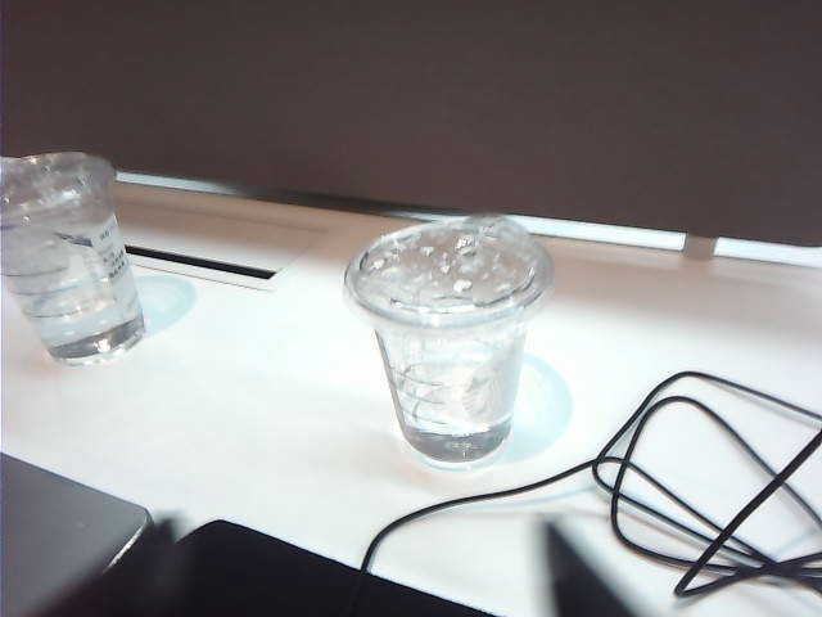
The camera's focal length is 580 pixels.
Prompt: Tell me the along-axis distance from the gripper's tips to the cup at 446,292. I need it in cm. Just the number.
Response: 15.7

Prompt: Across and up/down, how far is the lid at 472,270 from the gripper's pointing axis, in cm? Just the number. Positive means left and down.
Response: -3.0, 4.2

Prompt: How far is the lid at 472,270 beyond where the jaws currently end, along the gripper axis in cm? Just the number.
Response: 17.2

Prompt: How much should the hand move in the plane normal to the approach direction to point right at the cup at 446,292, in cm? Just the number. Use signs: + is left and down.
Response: -1.8, 4.5

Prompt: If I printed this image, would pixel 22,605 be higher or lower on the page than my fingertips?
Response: lower

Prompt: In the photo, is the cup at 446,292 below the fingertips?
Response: no

